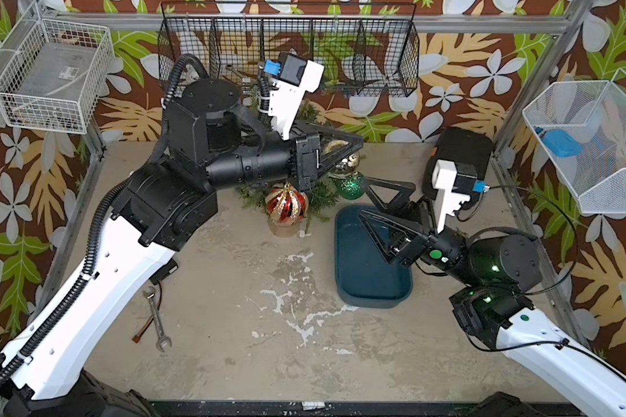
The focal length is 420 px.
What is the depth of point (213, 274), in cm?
98.3
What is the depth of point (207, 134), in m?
0.41
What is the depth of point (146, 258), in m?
0.41
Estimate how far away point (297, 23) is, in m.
0.94
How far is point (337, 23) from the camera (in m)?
0.94
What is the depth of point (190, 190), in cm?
42.6
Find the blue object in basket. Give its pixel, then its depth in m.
(560, 141), 0.880 m
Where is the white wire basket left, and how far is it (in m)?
(52, 75), 0.874 m
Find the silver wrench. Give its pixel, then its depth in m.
(149, 292), 0.936 m
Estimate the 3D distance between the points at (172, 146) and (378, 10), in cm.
71.2
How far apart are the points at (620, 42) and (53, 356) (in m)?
1.09
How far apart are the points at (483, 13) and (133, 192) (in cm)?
90.7
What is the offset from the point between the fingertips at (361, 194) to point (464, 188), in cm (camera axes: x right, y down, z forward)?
11.8, -0.8, -5.3
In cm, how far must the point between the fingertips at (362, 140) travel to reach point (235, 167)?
16.4
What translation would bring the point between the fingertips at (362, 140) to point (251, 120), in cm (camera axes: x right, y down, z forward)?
-12.9, -0.6, -11.2
